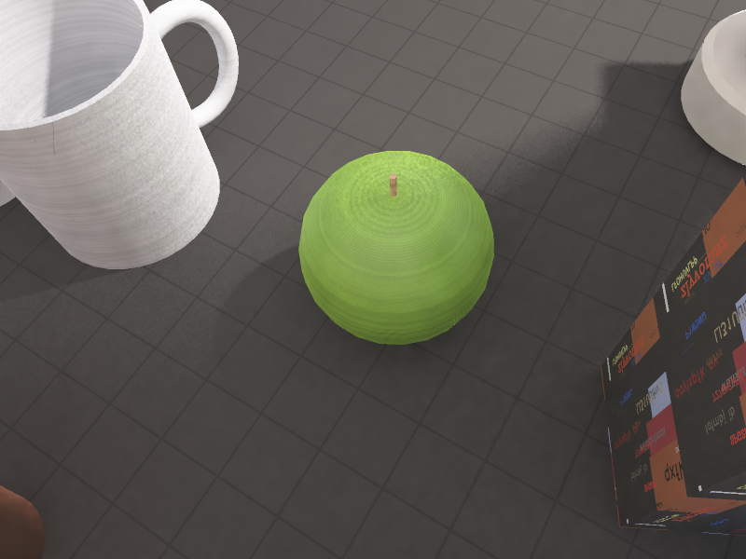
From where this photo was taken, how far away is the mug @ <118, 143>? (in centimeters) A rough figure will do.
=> Approximately 24 cm.
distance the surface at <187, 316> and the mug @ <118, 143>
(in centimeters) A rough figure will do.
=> Approximately 9 cm.
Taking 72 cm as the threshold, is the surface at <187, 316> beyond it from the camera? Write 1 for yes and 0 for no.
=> 0
